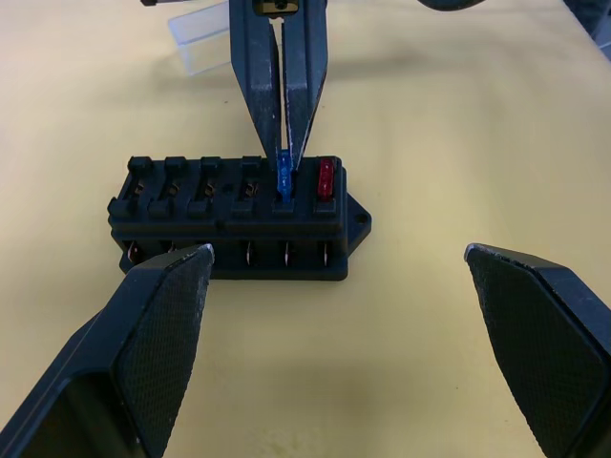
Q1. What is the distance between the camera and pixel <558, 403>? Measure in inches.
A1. 3 in

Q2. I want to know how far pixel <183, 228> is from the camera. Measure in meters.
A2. 0.15 m

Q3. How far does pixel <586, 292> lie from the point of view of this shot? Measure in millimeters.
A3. 66 mm

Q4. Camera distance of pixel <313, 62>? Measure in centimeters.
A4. 14 cm

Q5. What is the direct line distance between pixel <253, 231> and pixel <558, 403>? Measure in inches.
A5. 4 in

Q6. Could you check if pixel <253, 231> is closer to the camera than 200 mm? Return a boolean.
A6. True

